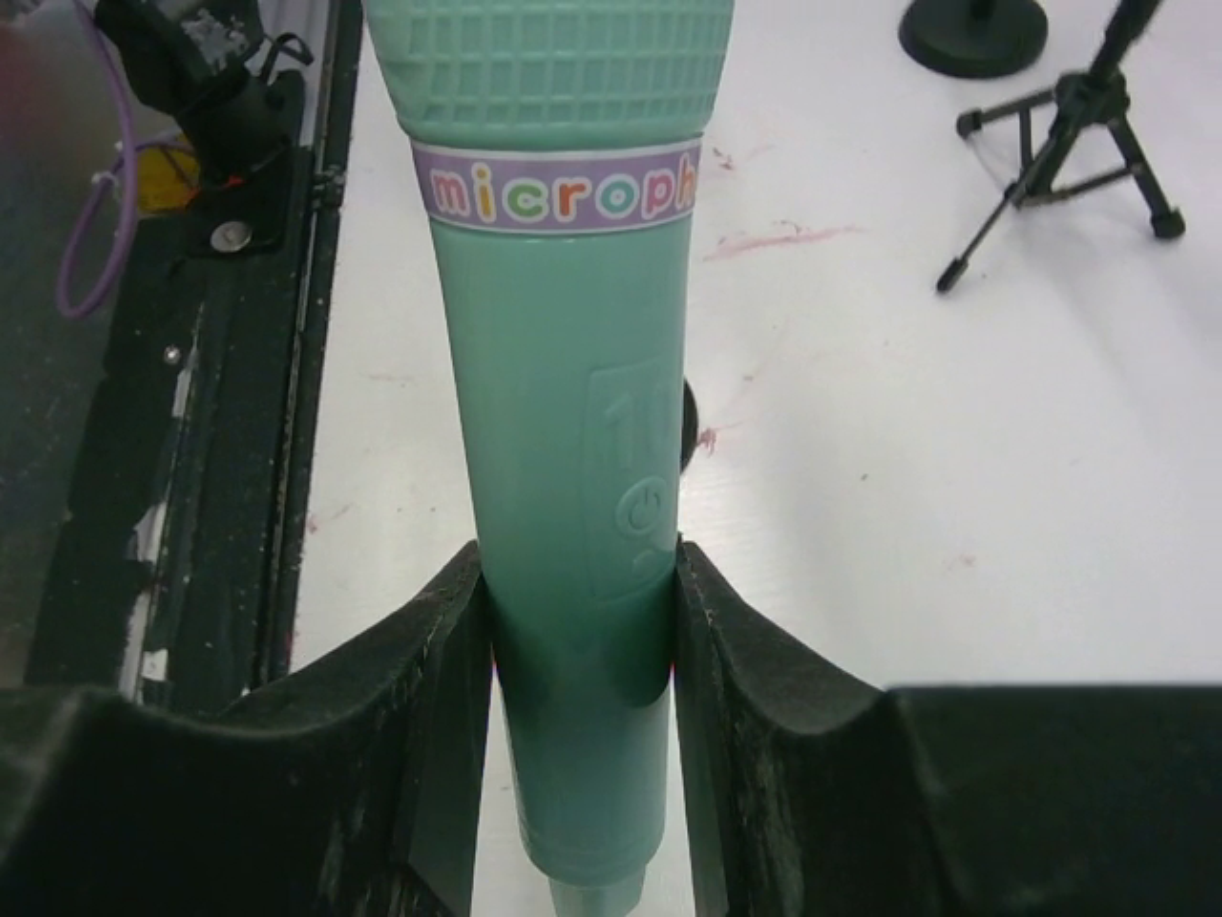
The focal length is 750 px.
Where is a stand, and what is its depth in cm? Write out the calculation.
Location: (974, 39)
Edges: (900, 39), (1045, 39)
Apparent size = 1045 - 900 = 145 px
Actual size ≈ 10.6 cm
Distance from the camera = focal length · actual size / apparent size = 750 · 10.6 / 145 = 54.8 cm
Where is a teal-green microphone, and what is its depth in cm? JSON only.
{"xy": [554, 115], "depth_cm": 7.9}
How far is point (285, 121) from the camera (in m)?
0.586
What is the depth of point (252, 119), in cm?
53.3
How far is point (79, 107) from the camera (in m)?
0.618
